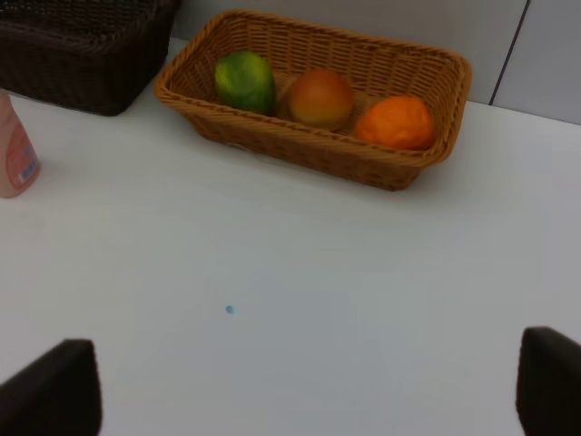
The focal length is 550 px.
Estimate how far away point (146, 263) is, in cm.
46.1
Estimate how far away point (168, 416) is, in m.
0.377
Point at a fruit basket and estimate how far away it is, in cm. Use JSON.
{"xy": [313, 153], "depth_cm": 52.0}
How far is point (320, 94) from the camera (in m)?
0.548
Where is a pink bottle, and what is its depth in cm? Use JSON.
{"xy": [14, 150], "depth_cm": 47.8}
